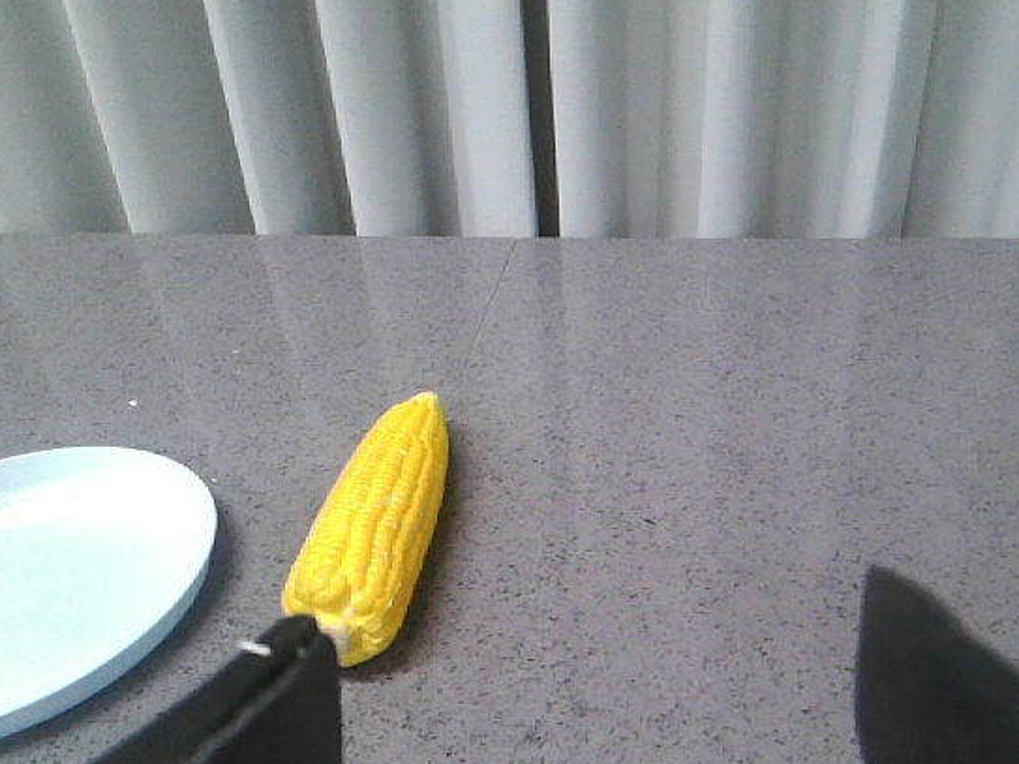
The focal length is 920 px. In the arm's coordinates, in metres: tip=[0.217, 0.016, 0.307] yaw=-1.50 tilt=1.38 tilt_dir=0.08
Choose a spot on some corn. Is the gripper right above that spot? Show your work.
Corn: at (355, 573)
Going straight down, the gripper lands: below the picture
Gap right in the picture ≈ -0.103 m
Gap up in the picture ≈ 0.192 m
Picture right, in the arm's axes = (cos(yaw), sin(yaw)) = (cos(-1.50), sin(-1.50)) = (0.071, -0.997)
Picture up, in the arm's axes = (-sin(yaw), cos(yaw)) = (0.997, 0.071)
Move = gap right · picture right + gap up · picture up = -0.103 · (0.071, -0.997) + 0.192 · (0.997, 0.071) = (0.184, 0.116) m
New position = tip + move = (0.217, 0.016) + (0.184, 0.116) = (0.401, 0.132) m
Distance to move = √(0.184² + 0.116²) = 0.218 m
Lined up (within 0.02 m)? 0.218 ≥ 0.02, so no
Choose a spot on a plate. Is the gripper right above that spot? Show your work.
Plate: at (100, 528)
Going straight down, the gripper lands: below the picture
Gap right in the picture ≈ -0.252 m
Gap up in the picture ≈ 0.275 m
Picture right, in the arm's axes = (cos(yaw), sin(yaw)) = (cos(-1.50), sin(-1.50)) = (0.071, -0.997)
Picture up, in the arm's axes = (-sin(yaw), cos(yaw)) = (0.997, 0.071)
Move = gap right · picture right + gap up · picture up = -0.252 · (0.071, -0.997) + 0.275 · (0.997, 0.071) = (0.256, 0.271) m
New position = tip + move = (0.217, 0.016) + (0.256, 0.271) = (0.473, 0.287) m
Distance to move = √(0.256² + 0.271²) = 0.373 m
Lined up (within 0.02 m)? 0.373 ≥ 0.02, so no
